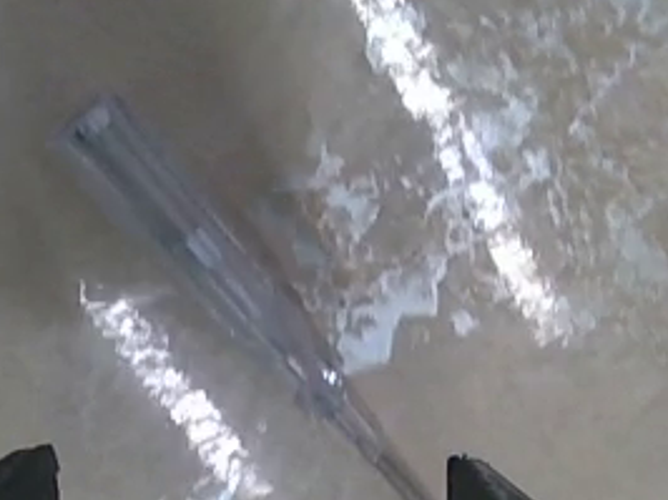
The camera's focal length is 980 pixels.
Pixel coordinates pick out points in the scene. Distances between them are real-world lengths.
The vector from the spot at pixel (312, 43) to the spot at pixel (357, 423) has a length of 7 cm.
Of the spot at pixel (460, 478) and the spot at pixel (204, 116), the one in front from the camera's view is the spot at pixel (460, 478).
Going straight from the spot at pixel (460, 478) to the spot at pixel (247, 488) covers 6 cm.
